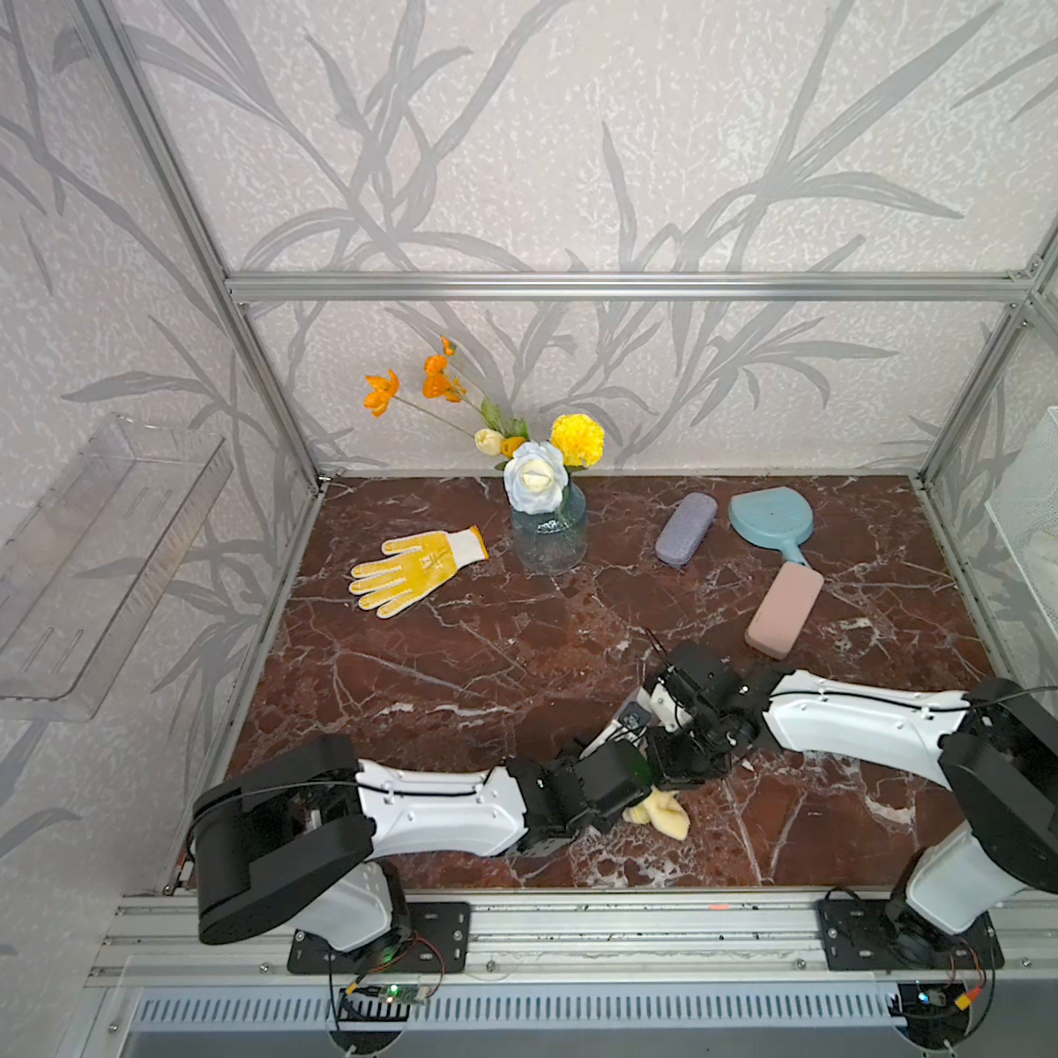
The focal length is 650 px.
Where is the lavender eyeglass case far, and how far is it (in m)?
(690, 519), 1.123 m
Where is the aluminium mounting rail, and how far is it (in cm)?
(518, 936), 76.5 cm
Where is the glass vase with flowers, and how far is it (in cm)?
(546, 499), 78.0 cm
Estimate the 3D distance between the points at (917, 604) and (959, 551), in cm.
20.0
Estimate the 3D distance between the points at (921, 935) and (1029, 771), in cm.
27.3
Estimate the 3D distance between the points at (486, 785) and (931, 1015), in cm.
58.5
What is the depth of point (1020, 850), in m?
0.460
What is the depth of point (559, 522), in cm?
101.0
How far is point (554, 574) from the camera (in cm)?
108.8
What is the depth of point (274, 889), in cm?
41.8
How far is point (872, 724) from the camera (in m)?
0.535
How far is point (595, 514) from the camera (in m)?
1.175
